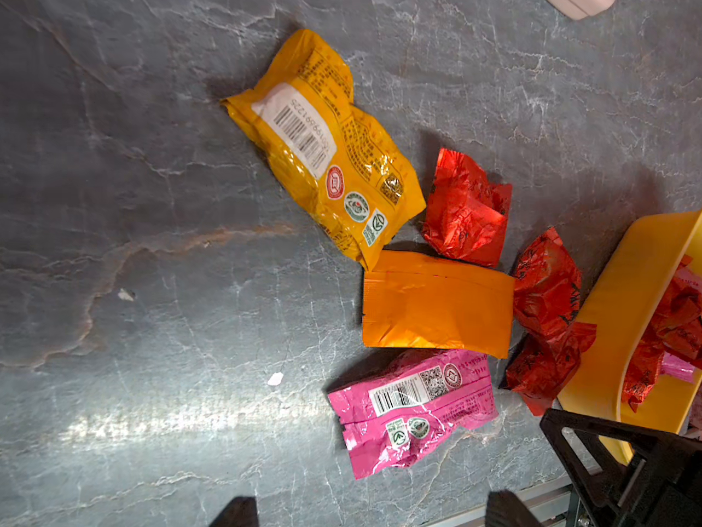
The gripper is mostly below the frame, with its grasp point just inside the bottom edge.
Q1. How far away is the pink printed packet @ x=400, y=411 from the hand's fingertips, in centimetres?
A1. 12.4 centimetres

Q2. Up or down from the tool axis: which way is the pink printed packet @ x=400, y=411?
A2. down

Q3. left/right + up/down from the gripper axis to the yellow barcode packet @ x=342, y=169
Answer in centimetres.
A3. 1.5 centimetres left; 6.1 centimetres up

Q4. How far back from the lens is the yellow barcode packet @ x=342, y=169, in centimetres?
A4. 18.1 centimetres

